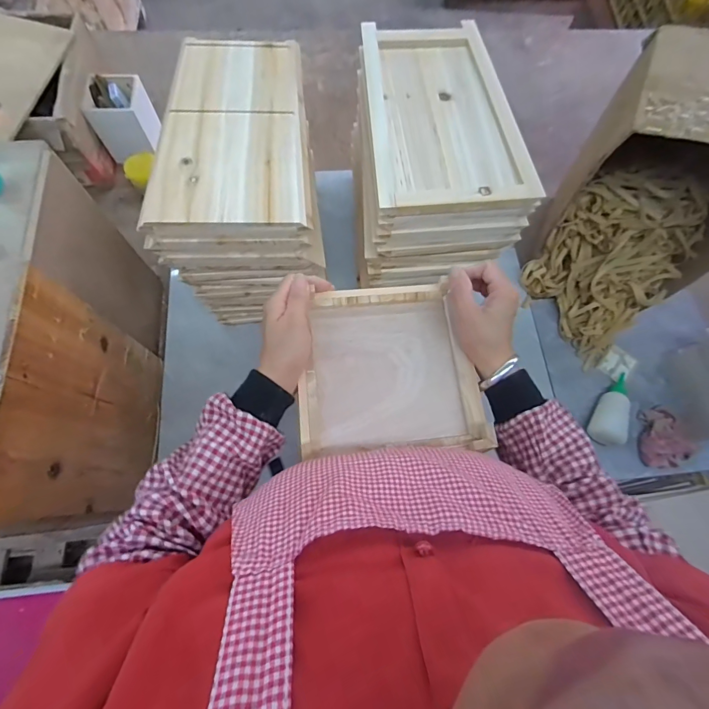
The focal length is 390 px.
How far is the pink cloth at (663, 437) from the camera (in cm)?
77.0
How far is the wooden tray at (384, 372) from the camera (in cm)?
43.8
